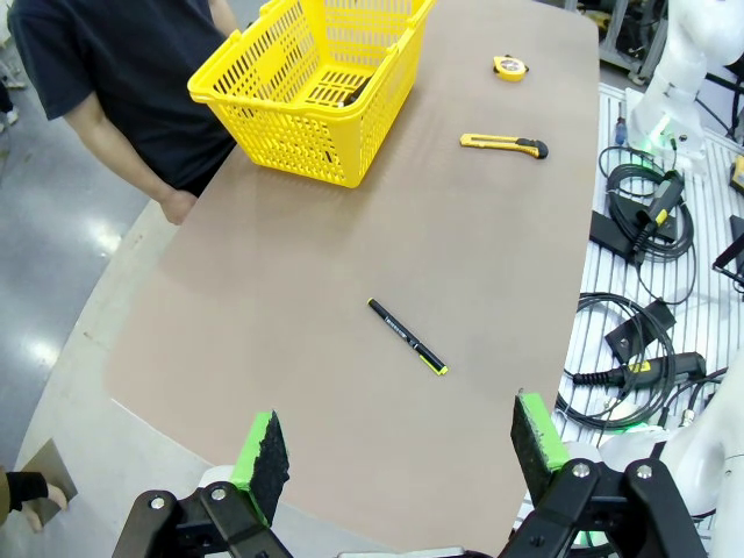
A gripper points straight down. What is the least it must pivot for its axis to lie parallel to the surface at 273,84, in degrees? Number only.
7

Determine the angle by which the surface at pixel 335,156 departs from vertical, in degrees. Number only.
8

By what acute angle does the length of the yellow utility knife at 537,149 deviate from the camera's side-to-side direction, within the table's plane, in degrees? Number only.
12

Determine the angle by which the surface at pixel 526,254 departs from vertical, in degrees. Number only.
90

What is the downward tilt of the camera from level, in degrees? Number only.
64

